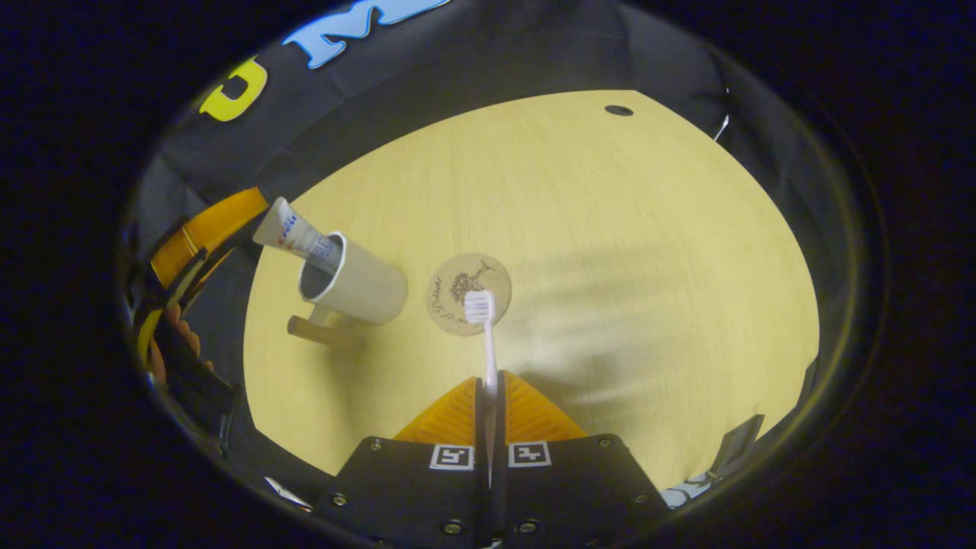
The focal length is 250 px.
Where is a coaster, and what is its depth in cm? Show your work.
Pixel: (473, 271)
Edge pixels: (431, 317), (505, 270)
Span in pixels = √((505 − 431)² + (317 − 270)²) = 88 px
True span ≈ 9.3 cm
Distance = focal length × true span ÷ span in pixels = 250 × 9.3 ÷ 88 = 26.4 cm
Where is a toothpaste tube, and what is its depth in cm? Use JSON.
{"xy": [286, 233], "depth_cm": 14.4}
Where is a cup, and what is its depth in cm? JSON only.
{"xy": [361, 292], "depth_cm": 21.2}
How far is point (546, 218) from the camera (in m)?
0.264
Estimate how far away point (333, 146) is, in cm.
46.4
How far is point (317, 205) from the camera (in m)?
0.483
